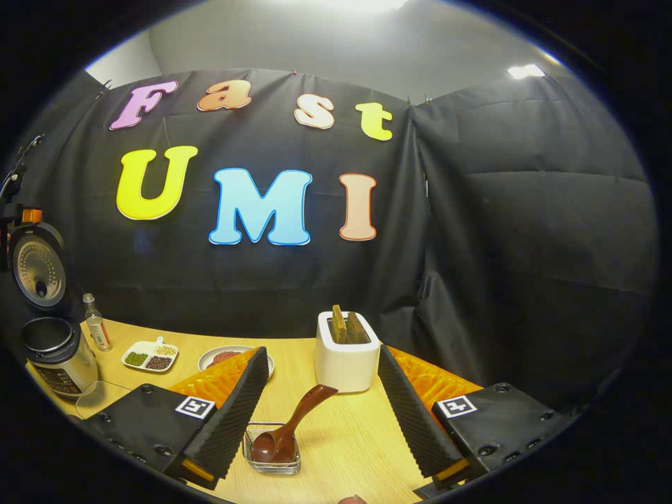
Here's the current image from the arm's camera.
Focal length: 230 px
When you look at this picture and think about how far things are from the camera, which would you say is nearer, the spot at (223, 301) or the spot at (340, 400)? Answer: spot at (340, 400)
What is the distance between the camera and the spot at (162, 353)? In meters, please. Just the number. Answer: 0.419
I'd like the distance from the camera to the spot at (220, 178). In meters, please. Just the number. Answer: 0.679
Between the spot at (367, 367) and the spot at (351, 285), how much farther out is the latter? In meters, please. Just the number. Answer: 0.469
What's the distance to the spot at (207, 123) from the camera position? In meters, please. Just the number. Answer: 0.629
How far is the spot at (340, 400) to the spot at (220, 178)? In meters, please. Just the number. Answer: 0.834
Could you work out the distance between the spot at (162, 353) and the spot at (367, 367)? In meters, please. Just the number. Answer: 0.547
